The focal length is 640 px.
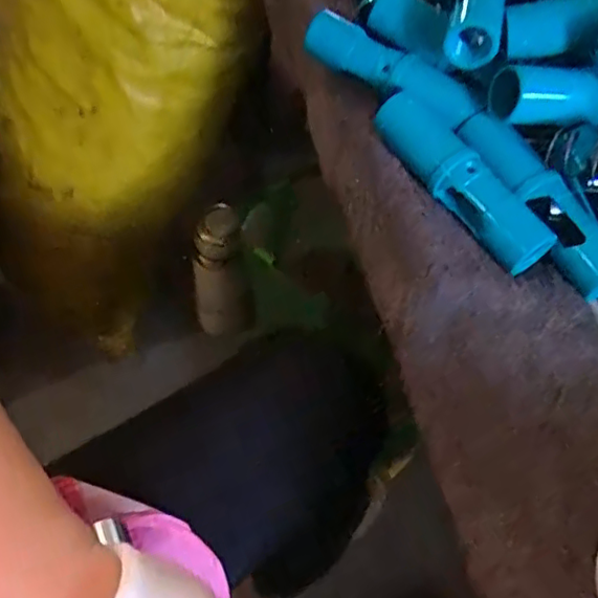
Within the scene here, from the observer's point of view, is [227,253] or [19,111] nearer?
[19,111]

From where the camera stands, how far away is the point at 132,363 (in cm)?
92.6

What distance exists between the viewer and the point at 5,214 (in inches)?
27.63

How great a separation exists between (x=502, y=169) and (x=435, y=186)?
0.04 meters

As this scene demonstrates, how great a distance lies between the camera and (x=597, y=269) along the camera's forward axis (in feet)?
1.10

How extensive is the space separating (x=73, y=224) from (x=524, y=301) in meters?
0.57

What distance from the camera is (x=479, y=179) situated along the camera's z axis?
0.34 meters

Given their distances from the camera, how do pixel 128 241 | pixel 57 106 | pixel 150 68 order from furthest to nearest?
pixel 128 241 > pixel 57 106 > pixel 150 68

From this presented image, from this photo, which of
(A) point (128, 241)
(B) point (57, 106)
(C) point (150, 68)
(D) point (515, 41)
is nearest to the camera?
(D) point (515, 41)

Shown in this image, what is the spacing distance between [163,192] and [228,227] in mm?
112

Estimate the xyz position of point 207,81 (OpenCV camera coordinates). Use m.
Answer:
(-0.085, -0.202, 0.593)

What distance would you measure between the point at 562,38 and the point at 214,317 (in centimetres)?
65.0

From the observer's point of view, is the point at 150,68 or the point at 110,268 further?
the point at 110,268

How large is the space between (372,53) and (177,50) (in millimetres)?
206

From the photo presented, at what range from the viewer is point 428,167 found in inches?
14.23

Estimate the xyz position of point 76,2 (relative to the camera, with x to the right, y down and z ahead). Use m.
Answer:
(-0.205, -0.274, 0.584)

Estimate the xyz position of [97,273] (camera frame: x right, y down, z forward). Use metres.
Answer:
(-0.257, -0.032, 0.804)

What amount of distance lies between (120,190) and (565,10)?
19.54 inches

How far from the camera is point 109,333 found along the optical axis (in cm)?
87.1

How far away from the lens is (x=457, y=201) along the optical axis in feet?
1.17

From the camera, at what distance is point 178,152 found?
685mm

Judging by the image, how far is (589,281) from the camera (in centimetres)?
33.7

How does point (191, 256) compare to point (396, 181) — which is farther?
point (191, 256)
